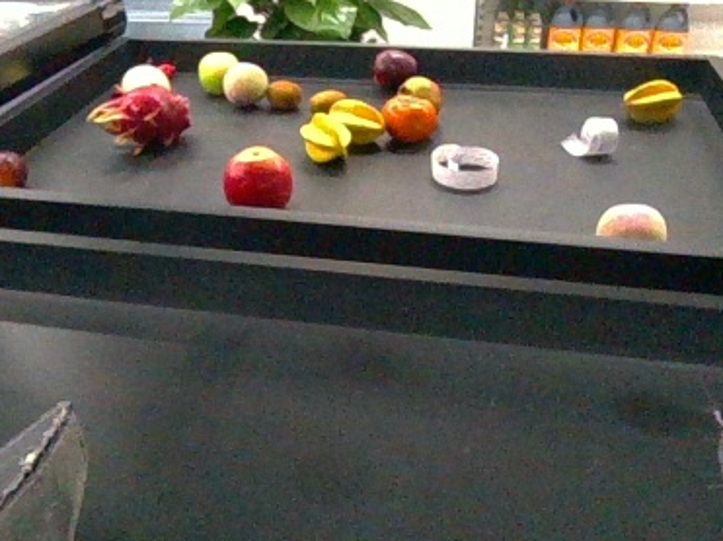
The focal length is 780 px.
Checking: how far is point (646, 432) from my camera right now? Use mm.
711
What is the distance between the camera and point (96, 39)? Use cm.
153.4
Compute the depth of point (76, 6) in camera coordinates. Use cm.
149.9
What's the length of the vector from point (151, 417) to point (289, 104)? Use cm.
82.6
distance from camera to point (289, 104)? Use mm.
1414
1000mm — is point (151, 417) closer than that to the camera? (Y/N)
Y.
